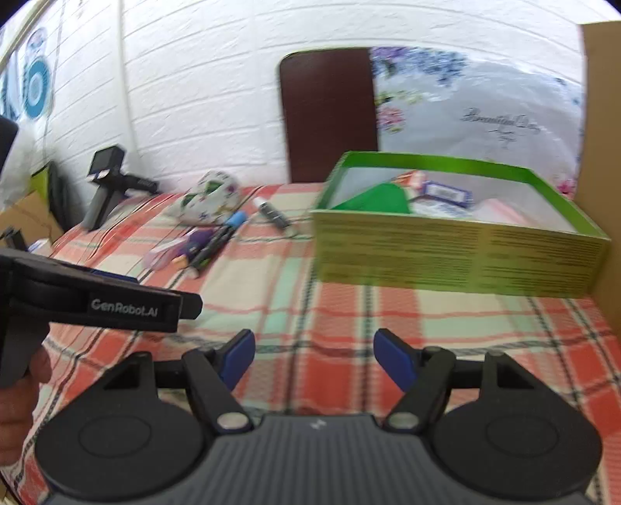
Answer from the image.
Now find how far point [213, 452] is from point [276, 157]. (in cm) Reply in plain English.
I'd say 52.9 centimetres.
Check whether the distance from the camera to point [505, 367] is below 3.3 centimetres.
no
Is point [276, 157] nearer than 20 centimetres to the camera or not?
no
